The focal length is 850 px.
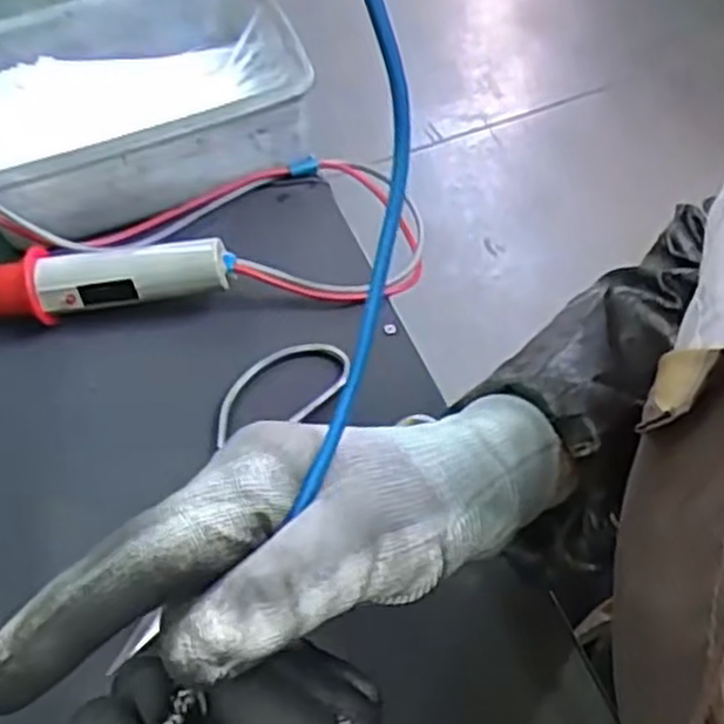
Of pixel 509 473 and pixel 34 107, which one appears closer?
pixel 509 473

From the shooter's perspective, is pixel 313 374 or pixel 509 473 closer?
pixel 509 473

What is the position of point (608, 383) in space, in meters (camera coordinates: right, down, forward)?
(0.089, 0.008, 0.303)

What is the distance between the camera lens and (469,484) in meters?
0.256

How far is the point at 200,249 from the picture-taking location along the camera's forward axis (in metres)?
0.504

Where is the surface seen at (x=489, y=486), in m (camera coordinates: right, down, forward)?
(0.041, 0.040, 0.264)

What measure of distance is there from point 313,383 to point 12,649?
28.7cm

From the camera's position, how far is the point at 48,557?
43.1 cm

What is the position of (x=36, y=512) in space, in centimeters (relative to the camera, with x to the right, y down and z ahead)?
(-16.9, 7.9, 44.8)

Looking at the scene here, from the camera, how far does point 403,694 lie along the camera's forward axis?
35.9 centimetres

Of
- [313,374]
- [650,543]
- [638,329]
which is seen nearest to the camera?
[650,543]

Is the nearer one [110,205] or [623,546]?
[623,546]

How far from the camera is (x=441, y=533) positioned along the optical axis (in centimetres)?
24.1

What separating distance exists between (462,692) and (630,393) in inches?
6.17

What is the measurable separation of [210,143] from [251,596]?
39.1cm

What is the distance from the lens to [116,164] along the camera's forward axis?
530mm

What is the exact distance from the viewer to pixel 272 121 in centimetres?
55.6

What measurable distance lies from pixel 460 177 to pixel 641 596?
1.541 metres

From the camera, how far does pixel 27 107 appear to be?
60.2 centimetres

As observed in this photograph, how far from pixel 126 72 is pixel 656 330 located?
0.444 m

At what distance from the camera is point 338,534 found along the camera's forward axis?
0.744 ft

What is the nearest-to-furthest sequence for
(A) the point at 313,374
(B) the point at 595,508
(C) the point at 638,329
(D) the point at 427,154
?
(B) the point at 595,508 → (C) the point at 638,329 → (A) the point at 313,374 → (D) the point at 427,154

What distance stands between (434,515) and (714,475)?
3.05 inches
